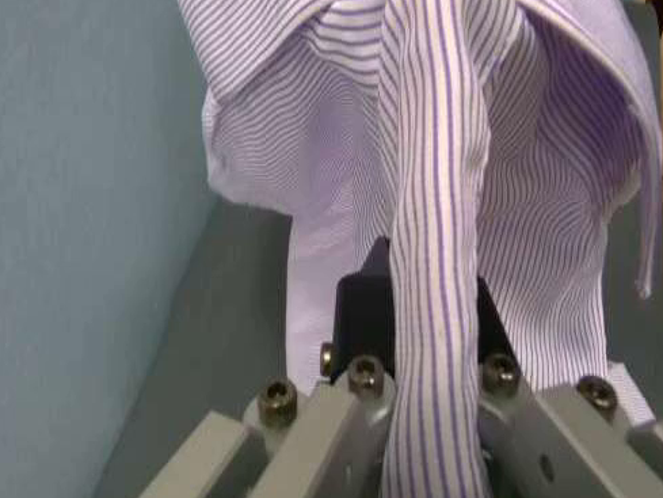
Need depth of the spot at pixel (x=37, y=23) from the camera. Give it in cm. roughly 47.1 cm
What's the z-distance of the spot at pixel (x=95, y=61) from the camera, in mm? roughly 528 mm
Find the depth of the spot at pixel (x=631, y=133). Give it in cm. roughly 15.6 cm
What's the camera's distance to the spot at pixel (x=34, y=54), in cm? roughly 47.0 cm
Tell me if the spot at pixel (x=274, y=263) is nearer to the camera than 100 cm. yes
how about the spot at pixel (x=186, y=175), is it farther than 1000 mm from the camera no
